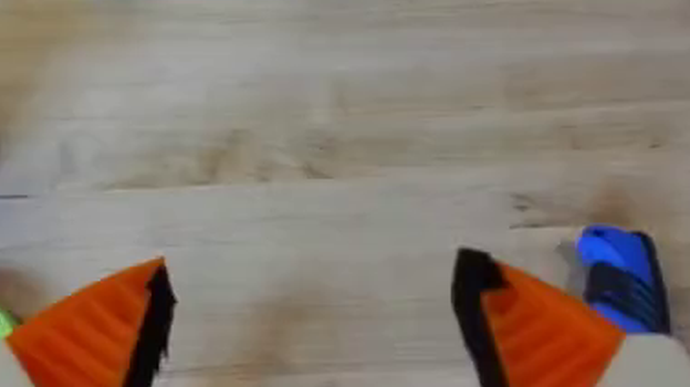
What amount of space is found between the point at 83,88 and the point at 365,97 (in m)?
0.210

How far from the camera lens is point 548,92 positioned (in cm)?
48.8

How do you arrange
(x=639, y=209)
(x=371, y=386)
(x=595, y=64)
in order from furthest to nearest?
(x=595, y=64) > (x=639, y=209) > (x=371, y=386)

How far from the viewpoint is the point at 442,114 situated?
1.579ft

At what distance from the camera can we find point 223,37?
1.668 ft

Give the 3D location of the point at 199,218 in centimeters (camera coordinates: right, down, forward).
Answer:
(-9.9, 1.7, 45.0)

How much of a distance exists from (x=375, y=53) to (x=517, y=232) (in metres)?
0.167

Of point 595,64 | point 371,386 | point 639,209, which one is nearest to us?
point 371,386

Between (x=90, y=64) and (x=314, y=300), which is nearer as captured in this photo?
(x=314, y=300)

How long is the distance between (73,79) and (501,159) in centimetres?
31.7

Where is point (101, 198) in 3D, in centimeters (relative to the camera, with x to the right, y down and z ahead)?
(-17.0, 0.3, 45.6)

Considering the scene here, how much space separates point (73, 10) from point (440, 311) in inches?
14.29

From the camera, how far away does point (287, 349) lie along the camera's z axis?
41.4 cm

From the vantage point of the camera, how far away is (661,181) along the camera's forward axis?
0.461 meters

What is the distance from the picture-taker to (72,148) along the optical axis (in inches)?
18.54

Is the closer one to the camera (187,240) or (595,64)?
(187,240)

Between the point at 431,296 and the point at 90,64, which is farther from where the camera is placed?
the point at 90,64

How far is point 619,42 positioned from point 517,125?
0.336 ft

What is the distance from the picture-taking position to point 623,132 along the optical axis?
475 mm

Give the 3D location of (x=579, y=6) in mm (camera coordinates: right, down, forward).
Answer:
(172, -138, 517)

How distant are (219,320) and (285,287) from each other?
4.7 cm

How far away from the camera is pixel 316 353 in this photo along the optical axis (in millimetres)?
414

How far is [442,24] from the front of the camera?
0.511 metres
